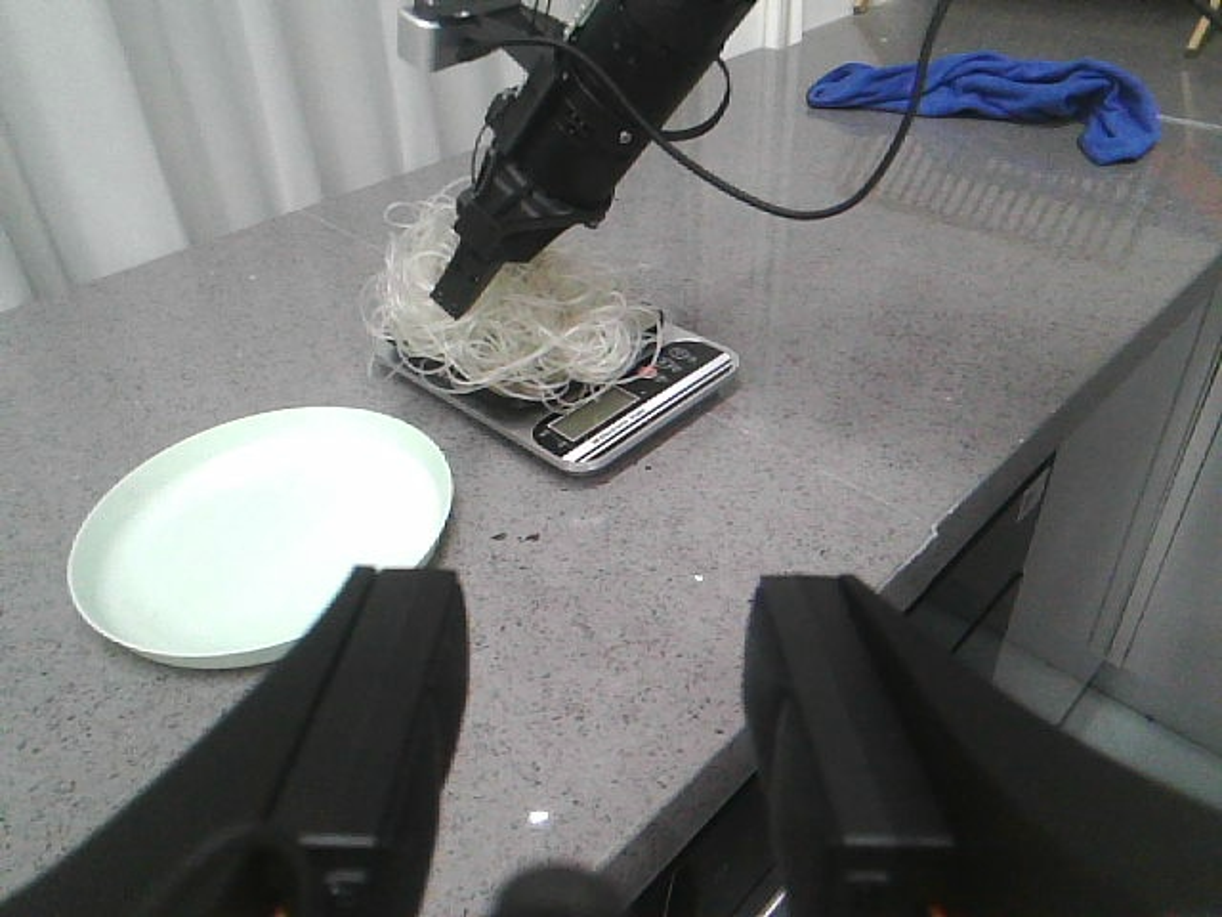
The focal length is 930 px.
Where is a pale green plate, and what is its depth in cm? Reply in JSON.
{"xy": [251, 526], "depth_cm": 49.0}
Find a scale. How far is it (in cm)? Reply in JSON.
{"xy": [631, 405], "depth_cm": 53.0}
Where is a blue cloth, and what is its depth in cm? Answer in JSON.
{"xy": [993, 86], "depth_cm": 94.6}
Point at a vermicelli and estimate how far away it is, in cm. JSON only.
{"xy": [518, 325], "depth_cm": 51.6}
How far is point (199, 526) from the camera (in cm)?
49.1
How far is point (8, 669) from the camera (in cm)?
42.2
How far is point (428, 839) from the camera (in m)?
0.09
